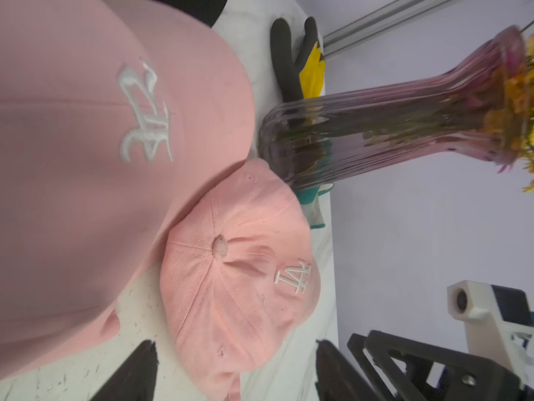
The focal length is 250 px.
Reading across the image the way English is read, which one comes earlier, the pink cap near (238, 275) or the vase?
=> the pink cap
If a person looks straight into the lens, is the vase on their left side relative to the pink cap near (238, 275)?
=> yes
